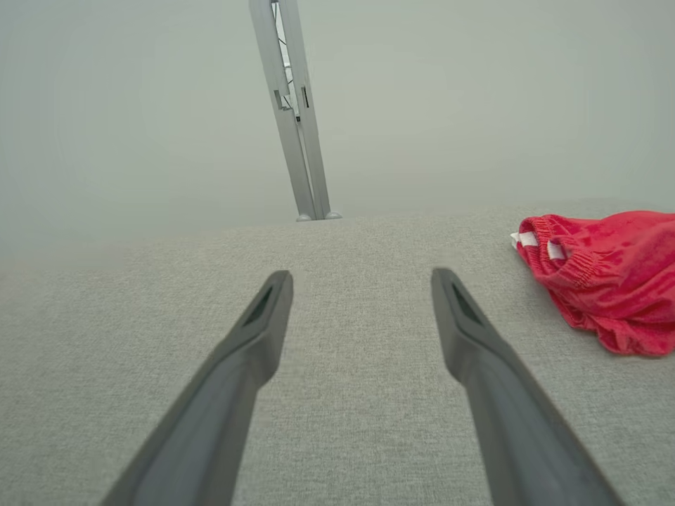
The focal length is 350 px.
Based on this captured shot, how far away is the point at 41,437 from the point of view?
24.3 centimetres

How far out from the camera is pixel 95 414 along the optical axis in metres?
0.25

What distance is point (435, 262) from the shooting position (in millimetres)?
343

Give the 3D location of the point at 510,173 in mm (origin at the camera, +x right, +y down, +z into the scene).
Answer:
(348, -160, 684)

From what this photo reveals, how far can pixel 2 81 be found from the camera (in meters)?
0.70

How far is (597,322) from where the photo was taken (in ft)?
0.76

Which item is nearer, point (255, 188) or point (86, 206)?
point (255, 188)

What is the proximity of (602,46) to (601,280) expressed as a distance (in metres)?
0.56

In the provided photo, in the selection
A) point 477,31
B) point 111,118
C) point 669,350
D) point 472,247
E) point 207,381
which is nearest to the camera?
point 207,381

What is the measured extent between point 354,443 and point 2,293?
1.558 ft

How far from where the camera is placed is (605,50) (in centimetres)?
55.3

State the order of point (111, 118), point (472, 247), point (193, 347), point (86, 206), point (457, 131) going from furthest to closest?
1. point (86, 206)
2. point (111, 118)
3. point (457, 131)
4. point (472, 247)
5. point (193, 347)

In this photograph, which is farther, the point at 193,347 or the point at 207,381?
the point at 193,347

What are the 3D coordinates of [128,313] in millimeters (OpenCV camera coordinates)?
(-204, 59, 344)

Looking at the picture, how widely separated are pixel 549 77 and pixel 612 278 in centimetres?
52.3

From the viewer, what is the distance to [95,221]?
0.86 m

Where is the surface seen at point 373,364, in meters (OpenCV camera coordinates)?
(0.027, 0.081, 0.251)

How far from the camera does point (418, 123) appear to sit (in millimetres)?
655

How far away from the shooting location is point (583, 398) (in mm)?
208

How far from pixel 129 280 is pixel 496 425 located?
0.42 metres

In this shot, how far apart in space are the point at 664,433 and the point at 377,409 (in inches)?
6.45

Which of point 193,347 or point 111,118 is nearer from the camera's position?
point 193,347

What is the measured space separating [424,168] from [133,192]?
654 mm
